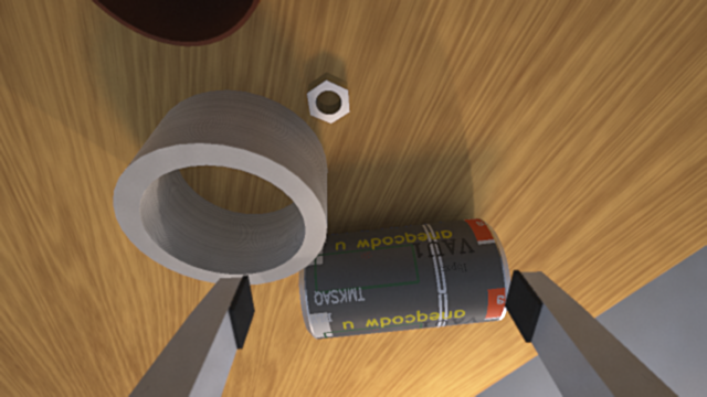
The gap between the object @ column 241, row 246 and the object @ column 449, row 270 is 0.5 centimeters.
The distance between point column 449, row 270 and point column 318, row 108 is 11.4 centimeters.
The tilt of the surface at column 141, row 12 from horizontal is 90°.
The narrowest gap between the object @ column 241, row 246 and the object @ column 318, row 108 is 0.9 centimeters.
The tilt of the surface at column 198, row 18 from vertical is 1°.
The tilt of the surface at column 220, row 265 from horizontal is 90°.
